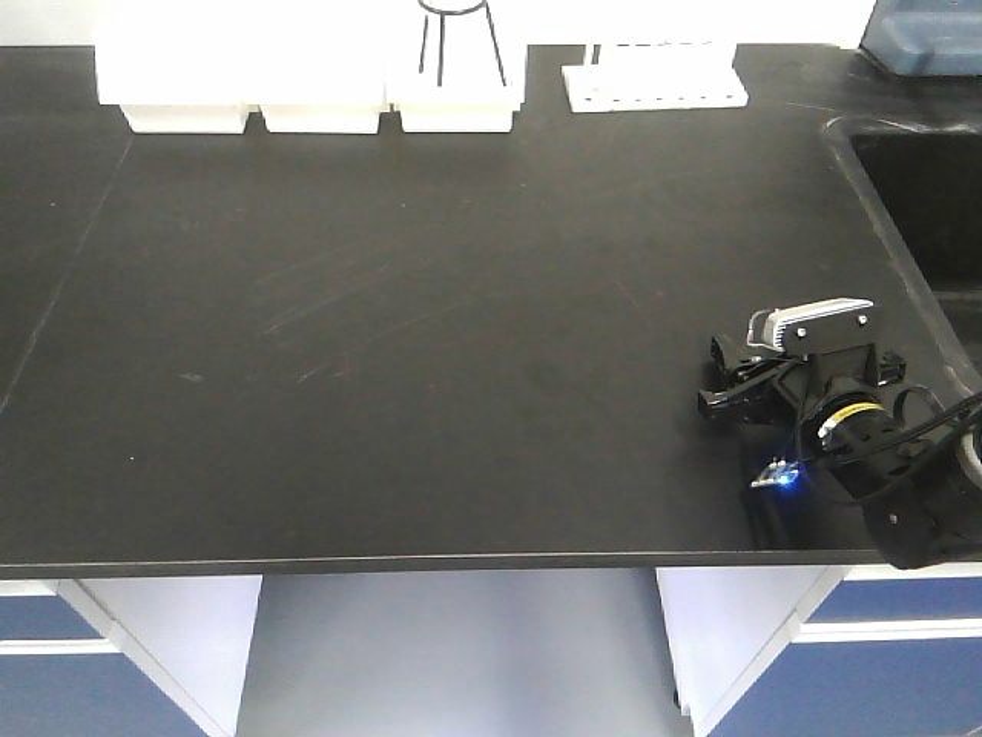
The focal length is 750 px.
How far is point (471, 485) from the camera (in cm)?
59.4
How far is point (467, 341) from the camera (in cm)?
69.4
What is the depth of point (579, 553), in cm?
55.9
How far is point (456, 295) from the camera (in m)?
0.73
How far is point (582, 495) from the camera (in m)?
0.59
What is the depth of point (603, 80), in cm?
93.7
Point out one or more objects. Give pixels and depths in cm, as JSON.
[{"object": "white test tube rack", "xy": [688, 74], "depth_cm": 94.3}, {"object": "blue plastic container", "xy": [909, 37], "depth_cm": 96.5}, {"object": "black wire tripod stand", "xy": [441, 31], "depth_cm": 100.1}]
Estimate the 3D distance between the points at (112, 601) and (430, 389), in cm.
38.0
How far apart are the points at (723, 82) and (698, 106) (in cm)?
4.5
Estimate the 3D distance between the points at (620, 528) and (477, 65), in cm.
69.3
